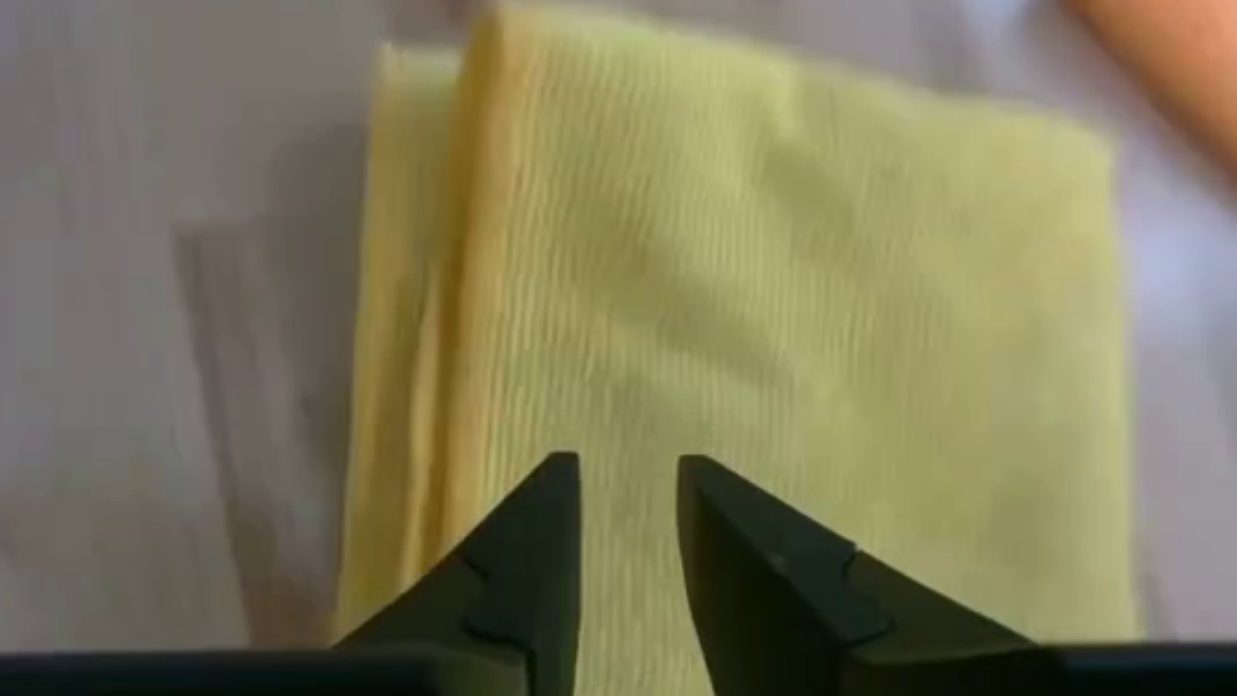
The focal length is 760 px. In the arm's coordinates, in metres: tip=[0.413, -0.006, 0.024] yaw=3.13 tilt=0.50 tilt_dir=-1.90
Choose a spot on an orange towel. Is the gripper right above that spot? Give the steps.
Orange towel: at (1205, 5)
Where the gripper would land: (612, 479)
Error right in the picture ≈ 0.140 m
Error up in the picture ≈ 0.106 m
Picture right, in the arm's axes = (cos(yaw), sin(yaw)) = (cos(3.13), sin(3.13)) = (-1.000, 0.012)
Picture up, in the arm's axes = (-sin(yaw), cos(yaw)) = (-0.012, -1.000)
Move = error right × picture right + error up × picture up = 0.140 × (-1.000, 0.012) + 0.106 × (-0.012, -1.000) = (-0.141, -0.104) m
Target = tip + move = (0.413, -0.006) + (-0.141, -0.104) = (0.272, -0.110) m
Length of the move = √((-0.141)² + (-0.104)²) = 0.175 m
Lined up (within 0.02 m)? 0.175 ≥ 0.02, so no
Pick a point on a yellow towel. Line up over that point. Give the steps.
Yellow towel: at (748, 256)
Where the gripper would land: (612, 479)
Error right in the picture ≈ 0.026 m
Error up in the picture ≈ 0.040 m
Picture right, in the arm's axes = (cos(yaw), sin(yaw)) = (cos(3.13), sin(3.13)) = (-1.000, 0.012)
Picture up, in the arm's axes = (-sin(yaw), cos(yaw)) = (-0.012, -1.000)
Move = error right × picture right + error up × picture up = 0.026 × (-1.000, 0.012) + 0.040 × (-0.012, -1.000) = (-0.026, -0.040) m
Target = tip + move = (0.413, -0.006) + (-0.026, -0.040) = (0.387, -0.046) m
Length of the move = √((-0.026)² + (-0.040)²) = 0.048 m
Lined up to begin with (within 0.02 m)? 0.048 ≥ 0.02, so no
